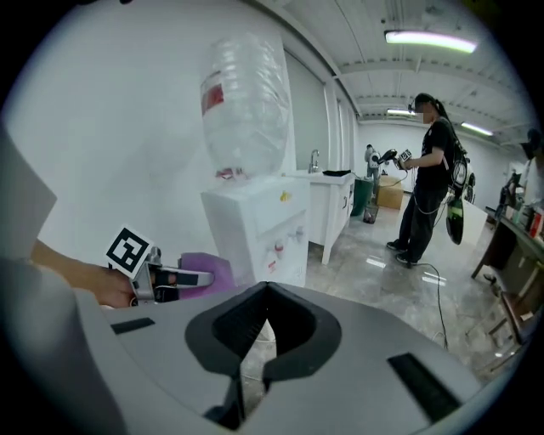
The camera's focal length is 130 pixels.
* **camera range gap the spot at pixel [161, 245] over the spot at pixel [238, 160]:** 22.6 cm
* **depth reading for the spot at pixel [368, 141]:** 334.6 cm
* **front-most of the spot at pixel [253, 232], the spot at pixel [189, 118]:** The spot at pixel [253, 232]
